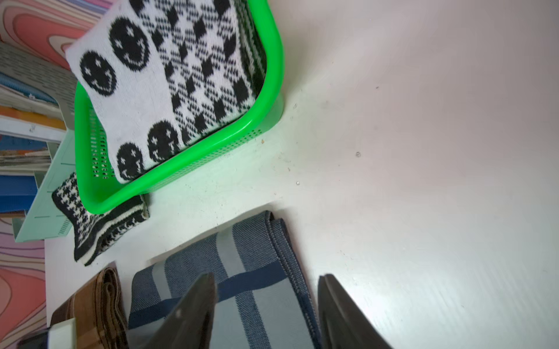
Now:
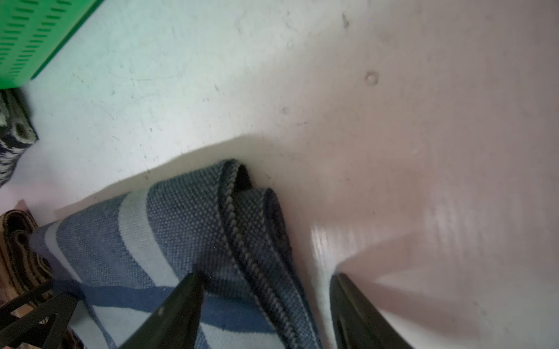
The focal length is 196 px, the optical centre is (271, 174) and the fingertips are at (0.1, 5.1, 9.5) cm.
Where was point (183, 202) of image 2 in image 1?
[251, 225]
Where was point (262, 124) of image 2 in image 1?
[283, 193]
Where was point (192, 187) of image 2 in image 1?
[253, 219]
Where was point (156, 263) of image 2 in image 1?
[232, 261]
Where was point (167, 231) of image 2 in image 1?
[243, 238]
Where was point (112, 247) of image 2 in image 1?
[209, 258]
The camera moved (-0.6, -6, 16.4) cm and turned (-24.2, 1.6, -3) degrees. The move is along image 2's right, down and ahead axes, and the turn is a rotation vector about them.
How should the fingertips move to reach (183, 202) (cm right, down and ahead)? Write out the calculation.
In image 1: (251, 225)
Lens distortion: small, but non-square pixels can throw off triangulation
Estimated depth: about 9.1 cm
Right of the camera = (x - centre x) * depth / focal length = (183 - 271) * 9.1 / 196 = -4.1 cm
Down from the camera = (y - centre y) * depth / focal length = (202 - 174) * 9.1 / 196 = 1.3 cm
Offset = (right, down, depth) - fingertips = (-4.1, 1.3, 9.1) - (0.1, 5.1, 9.5) = (-4.2, -3.8, -0.4) cm
Would the fingertips close on that exact spot? no
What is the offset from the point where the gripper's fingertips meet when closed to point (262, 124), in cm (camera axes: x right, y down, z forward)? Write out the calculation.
In image 1: (283, 193)
Lens distortion: small, but non-square pixels can throw off triangulation
Estimated depth: about 9.3 cm
Right of the camera: about -0.4 cm
Down from the camera: about -2.2 cm
Offset = (right, down, depth) - fingertips = (-0.4, -2.2, 9.3) - (0.1, 5.1, 9.5) = (-0.5, -7.3, -0.2) cm
Would the fingertips close on that exact spot? no
